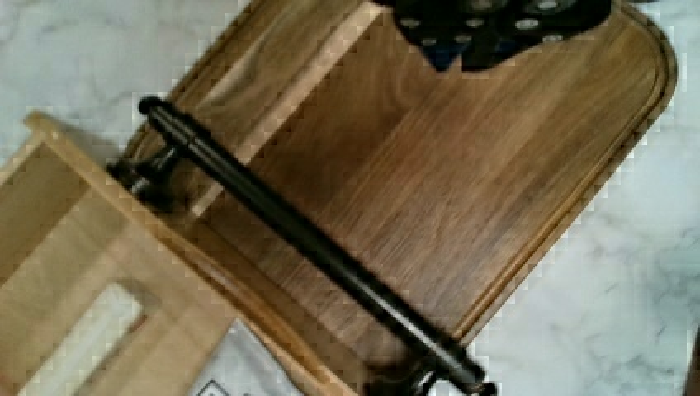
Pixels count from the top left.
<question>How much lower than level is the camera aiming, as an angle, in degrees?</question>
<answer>82</answer>
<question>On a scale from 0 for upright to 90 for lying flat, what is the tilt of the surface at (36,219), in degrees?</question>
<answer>0</answer>
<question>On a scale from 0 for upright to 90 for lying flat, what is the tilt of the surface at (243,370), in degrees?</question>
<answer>69</answer>
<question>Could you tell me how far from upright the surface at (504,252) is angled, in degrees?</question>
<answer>89</answer>
